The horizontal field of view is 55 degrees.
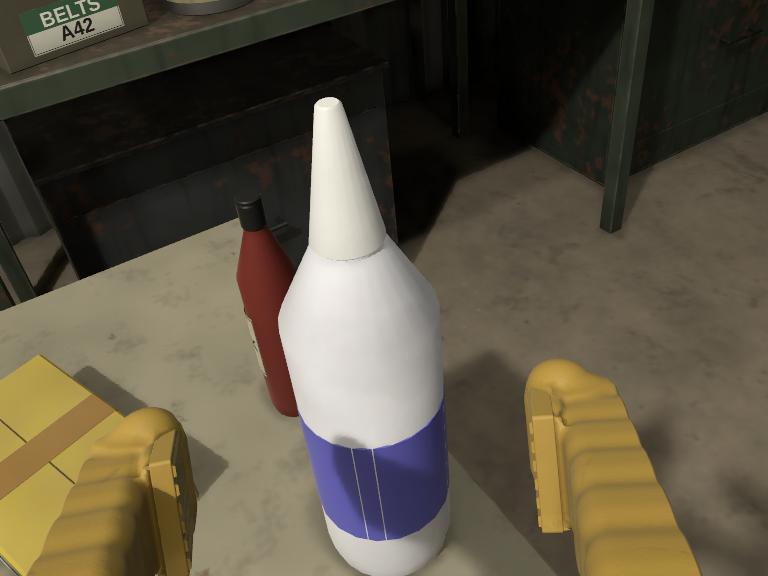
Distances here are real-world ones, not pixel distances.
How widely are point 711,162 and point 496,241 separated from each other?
742 mm

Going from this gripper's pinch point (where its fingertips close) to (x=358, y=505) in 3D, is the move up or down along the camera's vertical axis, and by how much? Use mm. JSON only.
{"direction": "down", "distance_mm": 57}

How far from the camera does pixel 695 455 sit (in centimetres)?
141.6

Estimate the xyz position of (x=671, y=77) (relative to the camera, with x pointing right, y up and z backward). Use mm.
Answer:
(793, 581, -2032)

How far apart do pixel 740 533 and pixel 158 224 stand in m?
1.204

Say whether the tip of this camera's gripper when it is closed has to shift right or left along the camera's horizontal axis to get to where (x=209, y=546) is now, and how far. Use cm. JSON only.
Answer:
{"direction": "left", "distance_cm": 9.6}

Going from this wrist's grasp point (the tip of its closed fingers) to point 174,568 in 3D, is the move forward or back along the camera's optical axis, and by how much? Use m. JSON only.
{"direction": "back", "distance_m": 0.036}

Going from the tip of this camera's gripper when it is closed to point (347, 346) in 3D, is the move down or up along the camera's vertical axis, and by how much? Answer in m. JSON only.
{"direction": "up", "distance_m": 0.026}

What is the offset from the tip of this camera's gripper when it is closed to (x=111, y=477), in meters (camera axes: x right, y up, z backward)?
(-0.063, 0.001, 0.039)

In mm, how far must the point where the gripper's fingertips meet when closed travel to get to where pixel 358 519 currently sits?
159

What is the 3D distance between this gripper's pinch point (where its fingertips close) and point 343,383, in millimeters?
79

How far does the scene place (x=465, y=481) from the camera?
0.454m

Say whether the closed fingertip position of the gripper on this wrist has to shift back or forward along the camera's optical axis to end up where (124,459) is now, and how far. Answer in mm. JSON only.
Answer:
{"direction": "back", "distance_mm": 29}

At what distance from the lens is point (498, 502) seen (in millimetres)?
1375

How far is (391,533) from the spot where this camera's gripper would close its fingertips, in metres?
0.168

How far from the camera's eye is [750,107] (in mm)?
2319

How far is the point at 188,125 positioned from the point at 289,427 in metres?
0.978

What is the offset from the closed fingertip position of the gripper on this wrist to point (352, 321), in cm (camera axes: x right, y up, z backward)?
(-0.5, 3.7, -6.7)

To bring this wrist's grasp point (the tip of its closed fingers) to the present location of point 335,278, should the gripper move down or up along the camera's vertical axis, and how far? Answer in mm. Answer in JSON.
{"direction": "up", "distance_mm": 54}

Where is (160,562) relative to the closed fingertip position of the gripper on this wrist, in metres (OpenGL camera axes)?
(-0.051, -0.021, 0.037)
